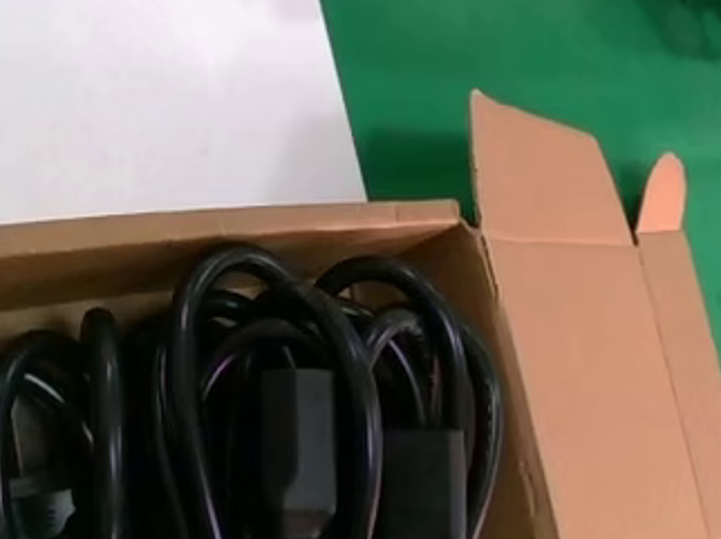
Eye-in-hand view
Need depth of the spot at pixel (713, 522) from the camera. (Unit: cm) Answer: 38.4
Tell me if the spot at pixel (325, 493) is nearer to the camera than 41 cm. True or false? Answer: True
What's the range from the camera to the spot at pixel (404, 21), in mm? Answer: 337
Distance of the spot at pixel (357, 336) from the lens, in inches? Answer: 7.5
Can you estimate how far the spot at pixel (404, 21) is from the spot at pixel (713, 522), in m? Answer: 0.251
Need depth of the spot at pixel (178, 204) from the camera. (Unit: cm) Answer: 24.9
